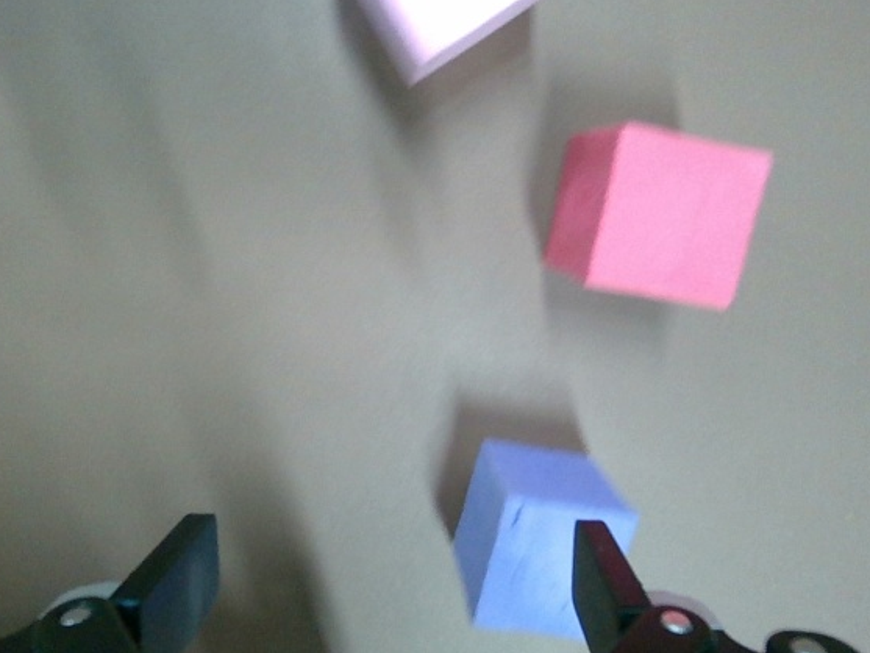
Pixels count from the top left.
In image terms, the vertical direction the purple-blue block at x=528, y=494 must move to reach the pink block at x=656, y=210 is up.
As viewed by the camera, the purple-blue block at x=528, y=494 sits, relative to the gripper fingers, on the right.
To sit at the horizontal centre of the frame, the pink block at x=656, y=210 should move left.
